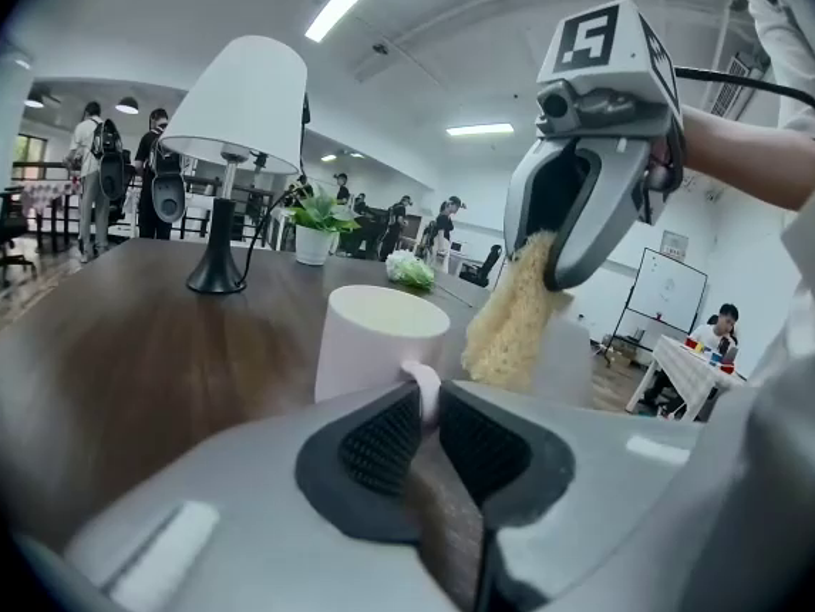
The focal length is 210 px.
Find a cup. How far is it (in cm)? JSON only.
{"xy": [383, 338], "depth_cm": 11.3}
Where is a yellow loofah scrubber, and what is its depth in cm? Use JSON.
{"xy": [505, 332], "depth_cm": 11.0}
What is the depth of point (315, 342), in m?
0.22
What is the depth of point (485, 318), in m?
0.12
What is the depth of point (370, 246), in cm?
330.9
